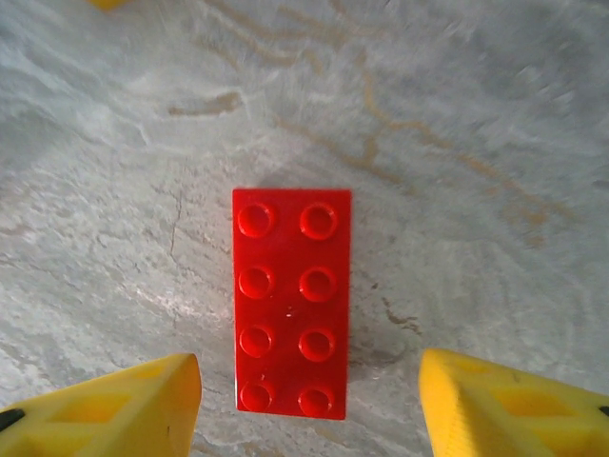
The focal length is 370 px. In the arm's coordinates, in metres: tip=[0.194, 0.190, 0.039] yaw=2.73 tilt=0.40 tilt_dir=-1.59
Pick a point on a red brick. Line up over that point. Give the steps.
Red brick: pixel (291, 314)
Spot straight below the gripper: (312, 360)
Offset right in the picture ≈ -0.005 m
Offset up in the picture ≈ 0.012 m
Picture right, in the arm's axes = (cos(yaw), sin(yaw)) = (cos(2.73), sin(2.73)) = (-0.916, 0.400)
Picture up, in the arm's axes = (-sin(yaw), cos(yaw)) = (-0.400, -0.916)
Move = offset right · picture right + offset up · picture up = -0.005 · (-0.916, 0.400) + 0.012 · (-0.400, -0.916) = (0.000, -0.013) m
Target = tip + move = (0.194, 0.190) + (0.000, -0.013) = (0.194, 0.177) m
Length of the move = √(0.000² + (-0.013)²) = 0.013 m
Lined up before moving (within 0.02 m)? 0.013 < 0.02, so yes
